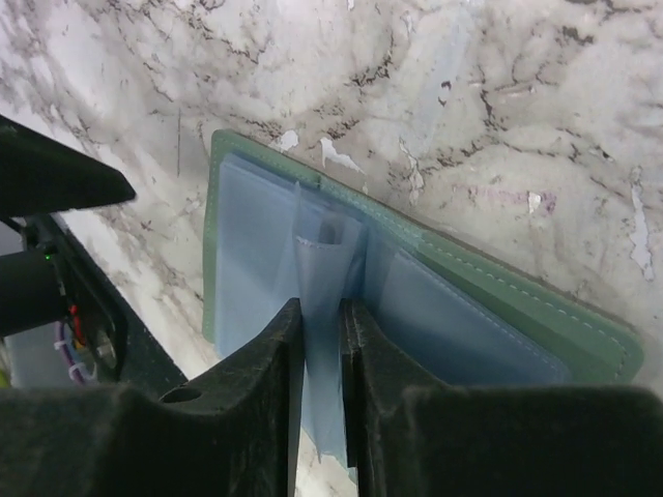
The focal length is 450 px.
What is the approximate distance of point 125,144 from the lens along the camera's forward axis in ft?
0.83

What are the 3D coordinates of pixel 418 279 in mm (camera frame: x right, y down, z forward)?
(25, 9, 127)

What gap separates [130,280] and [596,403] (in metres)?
0.30

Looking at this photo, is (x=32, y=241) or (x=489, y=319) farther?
(x=32, y=241)

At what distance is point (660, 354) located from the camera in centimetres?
9.3

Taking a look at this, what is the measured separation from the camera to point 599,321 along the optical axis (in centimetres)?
9.9

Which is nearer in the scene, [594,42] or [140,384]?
[594,42]

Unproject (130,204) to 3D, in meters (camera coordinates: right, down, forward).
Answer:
(-0.119, -0.026, 0.268)

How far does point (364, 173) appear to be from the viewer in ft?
0.46

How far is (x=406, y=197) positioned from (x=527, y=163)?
0.04 m

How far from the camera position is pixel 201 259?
22.3 centimetres

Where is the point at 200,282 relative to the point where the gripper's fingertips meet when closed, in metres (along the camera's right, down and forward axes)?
(-0.064, -0.002, 0.080)

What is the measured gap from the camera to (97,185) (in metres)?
0.15

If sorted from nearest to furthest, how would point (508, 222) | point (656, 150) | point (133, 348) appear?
point (656, 150) < point (508, 222) < point (133, 348)

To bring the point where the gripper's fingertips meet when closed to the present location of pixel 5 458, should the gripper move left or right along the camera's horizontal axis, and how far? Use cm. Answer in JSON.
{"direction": "left", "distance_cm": 2.0}

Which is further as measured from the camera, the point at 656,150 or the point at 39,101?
the point at 39,101

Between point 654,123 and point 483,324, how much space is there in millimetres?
58

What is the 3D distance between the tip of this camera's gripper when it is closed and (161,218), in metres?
0.13

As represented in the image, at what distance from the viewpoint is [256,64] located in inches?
6.36

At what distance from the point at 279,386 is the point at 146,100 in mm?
188

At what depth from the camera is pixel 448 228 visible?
0.402ft

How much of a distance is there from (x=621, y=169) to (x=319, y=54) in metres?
0.09

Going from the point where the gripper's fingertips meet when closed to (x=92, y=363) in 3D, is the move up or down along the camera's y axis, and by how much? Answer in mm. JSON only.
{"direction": "down", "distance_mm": 81}

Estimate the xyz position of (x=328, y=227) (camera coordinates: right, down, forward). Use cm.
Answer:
(-0.1, -0.7, 14.4)

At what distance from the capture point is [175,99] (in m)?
0.20

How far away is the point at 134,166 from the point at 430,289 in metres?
0.20

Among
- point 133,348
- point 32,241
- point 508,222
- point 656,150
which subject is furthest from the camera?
point 32,241
